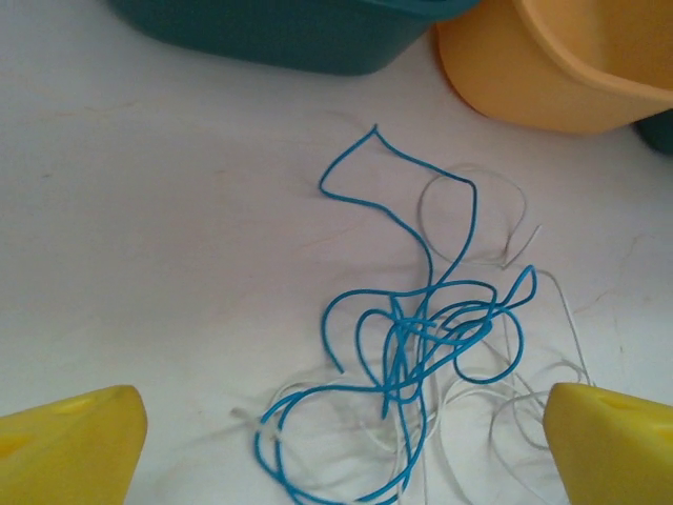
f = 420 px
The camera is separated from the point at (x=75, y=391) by 0.137 m.
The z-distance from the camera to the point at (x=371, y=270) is 0.189 m.
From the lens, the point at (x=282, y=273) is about 0.172 m away.
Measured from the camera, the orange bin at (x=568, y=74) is 0.176 m away.
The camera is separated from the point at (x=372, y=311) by 0.185 m.
